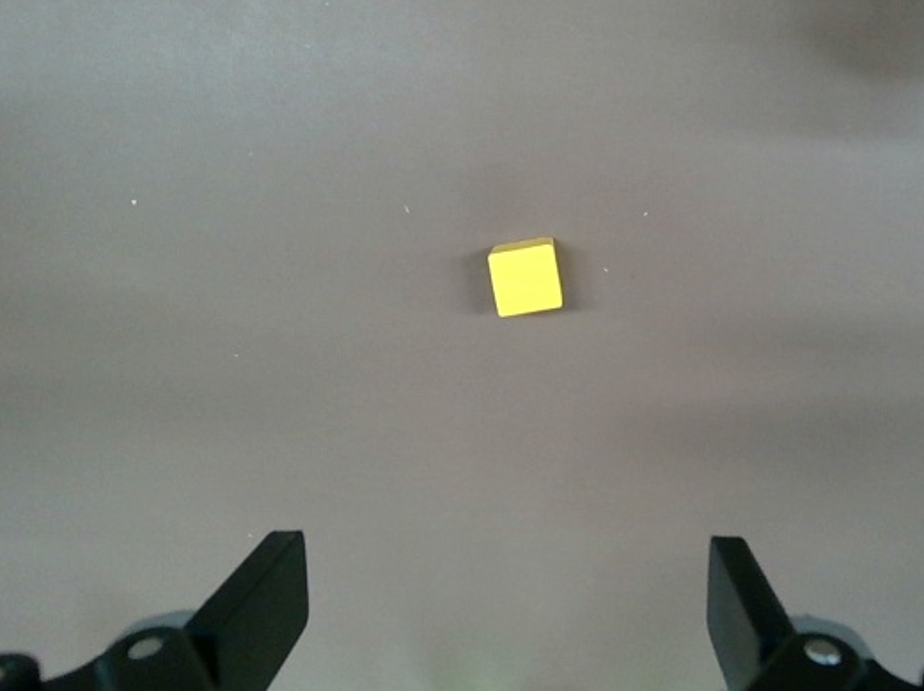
does the yellow block fall within 18 cm of gripper tips
Format: JSON
Answer: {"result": false}
